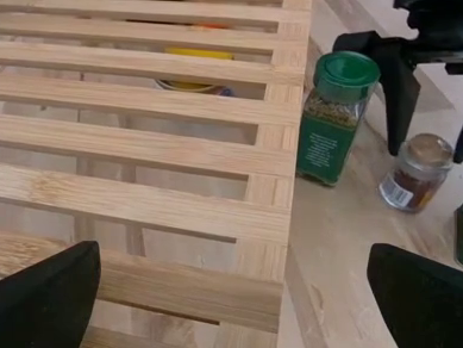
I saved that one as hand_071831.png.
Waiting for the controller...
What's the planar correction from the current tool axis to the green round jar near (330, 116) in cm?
9.4 cm right / 1.4 cm up

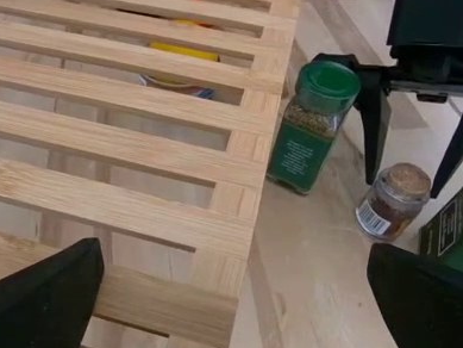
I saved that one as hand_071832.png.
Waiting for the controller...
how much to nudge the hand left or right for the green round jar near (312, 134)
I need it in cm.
8.2 cm right

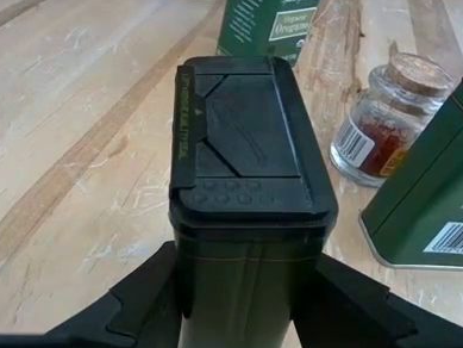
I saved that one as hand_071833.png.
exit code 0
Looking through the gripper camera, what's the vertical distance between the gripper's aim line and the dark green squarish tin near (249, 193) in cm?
3.2 cm up

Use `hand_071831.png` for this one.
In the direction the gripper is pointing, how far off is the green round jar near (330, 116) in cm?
roughly 19.5 cm

